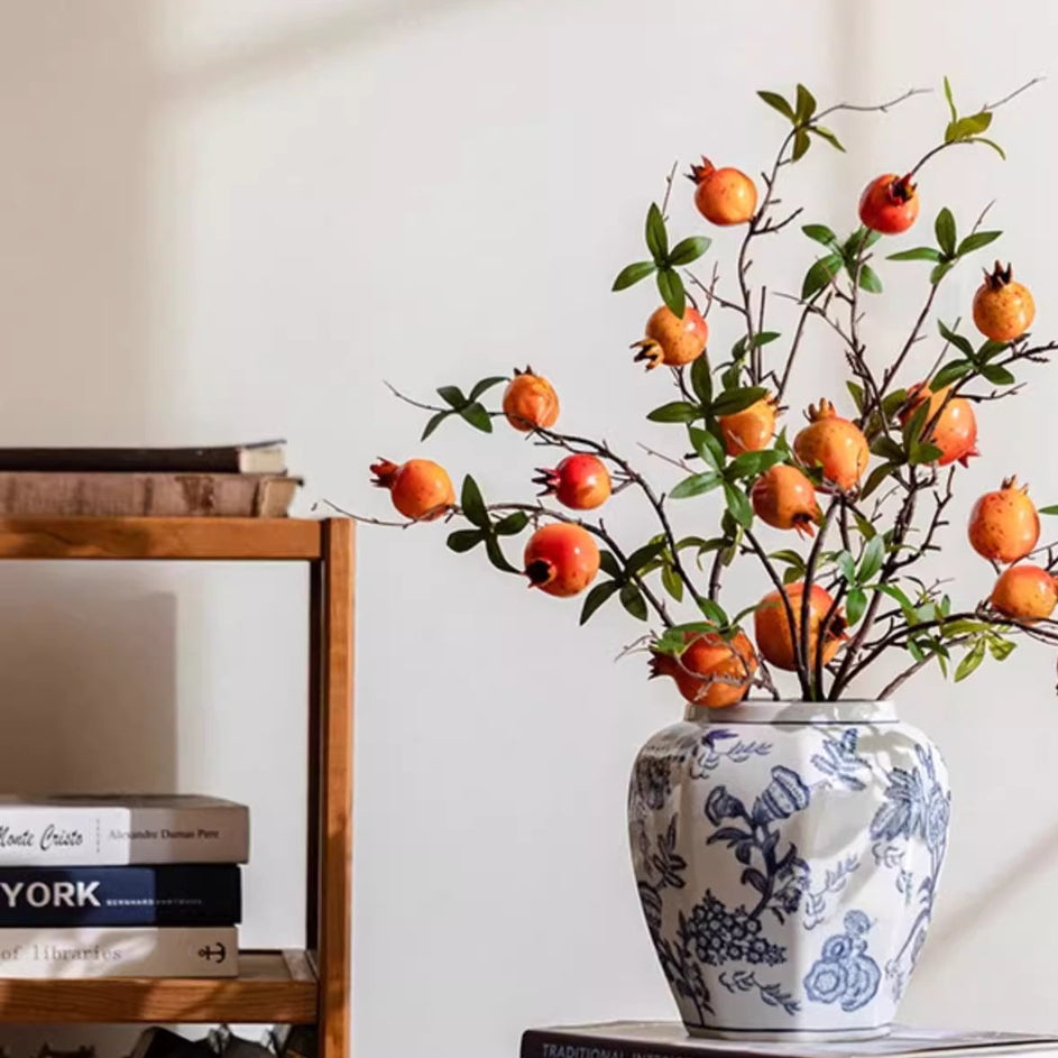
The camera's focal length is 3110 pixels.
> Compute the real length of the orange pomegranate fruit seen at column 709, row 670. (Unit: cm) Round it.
about 7 cm
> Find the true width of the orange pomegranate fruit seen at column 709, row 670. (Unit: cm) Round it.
about 5 cm
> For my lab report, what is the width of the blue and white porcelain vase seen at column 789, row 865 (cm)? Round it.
about 21 cm
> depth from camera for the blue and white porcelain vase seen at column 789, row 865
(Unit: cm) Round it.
about 189 cm
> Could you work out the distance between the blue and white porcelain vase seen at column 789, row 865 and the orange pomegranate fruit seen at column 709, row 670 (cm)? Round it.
about 14 cm
